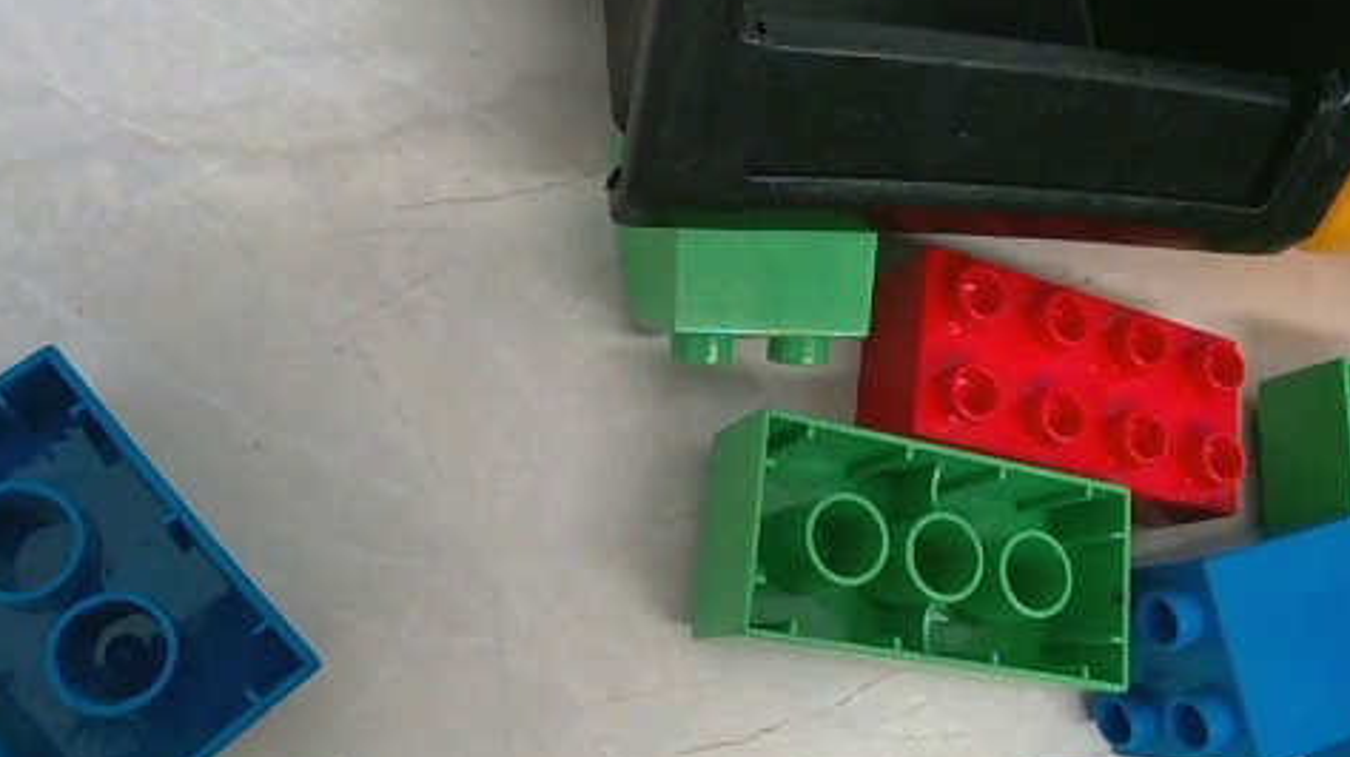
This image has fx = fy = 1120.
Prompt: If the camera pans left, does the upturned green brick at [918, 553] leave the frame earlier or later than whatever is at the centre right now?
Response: Earlier.

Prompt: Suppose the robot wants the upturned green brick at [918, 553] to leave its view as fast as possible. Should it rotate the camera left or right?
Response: Left.

